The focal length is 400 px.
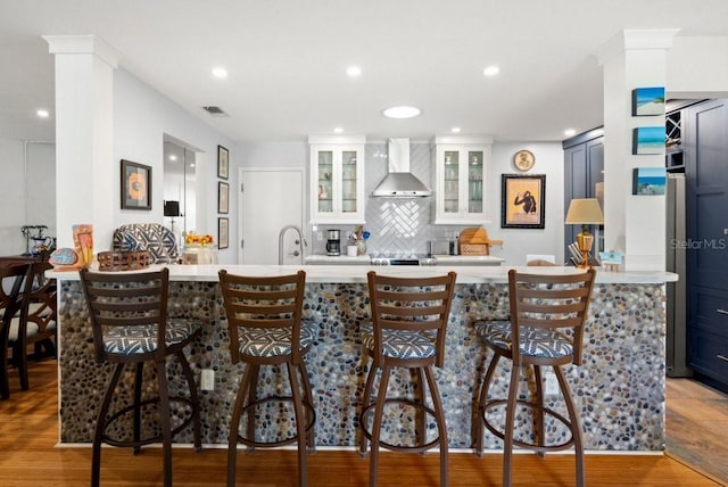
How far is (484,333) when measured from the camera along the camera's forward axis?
2109mm

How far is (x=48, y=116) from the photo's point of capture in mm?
4539

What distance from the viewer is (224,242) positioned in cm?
500

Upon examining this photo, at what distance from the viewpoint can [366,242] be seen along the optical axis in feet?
17.6

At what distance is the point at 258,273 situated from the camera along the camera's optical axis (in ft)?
7.48

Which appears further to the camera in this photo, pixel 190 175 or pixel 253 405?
pixel 190 175

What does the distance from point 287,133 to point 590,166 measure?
3.65 m

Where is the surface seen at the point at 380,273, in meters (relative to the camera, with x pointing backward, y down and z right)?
(-2.22, 0.17, 0.09)

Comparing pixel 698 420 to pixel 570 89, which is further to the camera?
pixel 570 89

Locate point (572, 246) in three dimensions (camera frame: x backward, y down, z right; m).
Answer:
(-2.66, 0.02, 1.38)

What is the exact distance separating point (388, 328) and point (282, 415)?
38.8 inches

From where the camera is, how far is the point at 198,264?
287 centimetres

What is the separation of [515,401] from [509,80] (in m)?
2.42

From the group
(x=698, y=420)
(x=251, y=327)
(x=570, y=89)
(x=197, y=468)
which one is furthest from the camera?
(x=570, y=89)

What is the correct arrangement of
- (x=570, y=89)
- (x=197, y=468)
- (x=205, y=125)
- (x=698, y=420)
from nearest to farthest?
(x=197, y=468) → (x=698, y=420) → (x=570, y=89) → (x=205, y=125)

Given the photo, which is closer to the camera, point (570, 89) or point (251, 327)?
point (251, 327)

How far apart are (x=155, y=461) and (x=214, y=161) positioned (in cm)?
337

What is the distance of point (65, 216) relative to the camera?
2518 mm

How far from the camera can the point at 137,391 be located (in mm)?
2219

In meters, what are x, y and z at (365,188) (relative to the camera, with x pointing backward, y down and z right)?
(-5.36, -0.74, 0.02)

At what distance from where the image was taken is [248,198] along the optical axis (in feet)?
17.8

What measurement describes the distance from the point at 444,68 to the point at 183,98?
230 centimetres

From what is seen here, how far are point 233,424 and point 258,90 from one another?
2.63 meters
